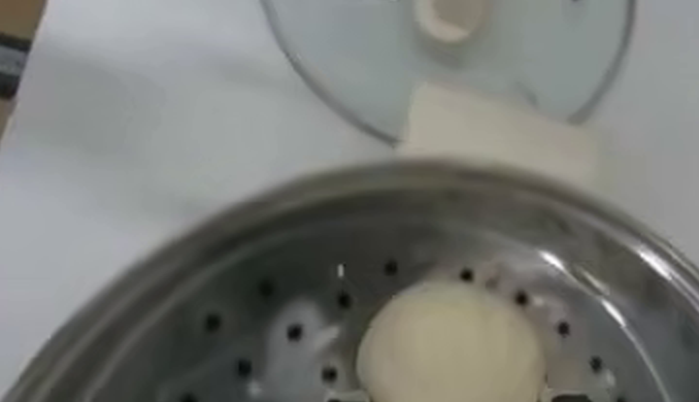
The scene depth at the surface at (569, 158) is 23.7 cm.
For the surface at (235, 268) versus the surface at (484, 61), closer to the camera is the surface at (235, 268).
The surface at (552, 22) is at a depth of 48.6 cm.
From the look of it, the surface at (674, 350) is 24.5 cm from the camera.
Out of the surface at (556, 226) and the surface at (641, 201), the one further from the camera is the surface at (641, 201).
